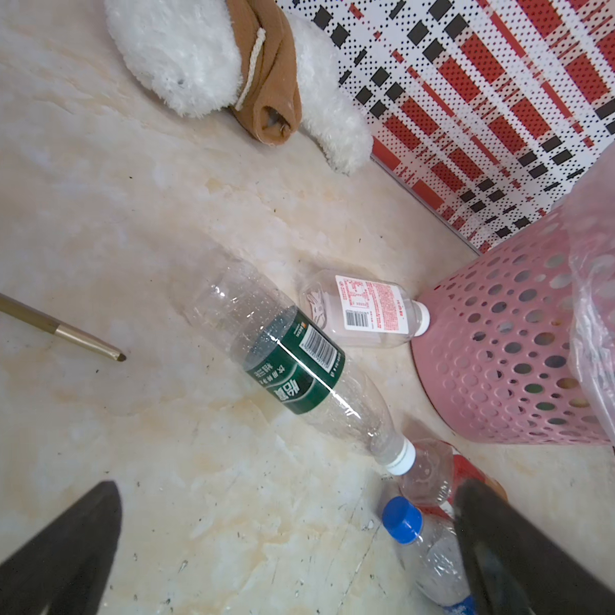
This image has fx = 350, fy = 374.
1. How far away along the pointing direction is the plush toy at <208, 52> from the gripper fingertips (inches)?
11 inches
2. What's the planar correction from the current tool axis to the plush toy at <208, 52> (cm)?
Left: 6 centimetres, then up: 13 centimetres
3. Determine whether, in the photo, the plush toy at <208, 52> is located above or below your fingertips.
Above
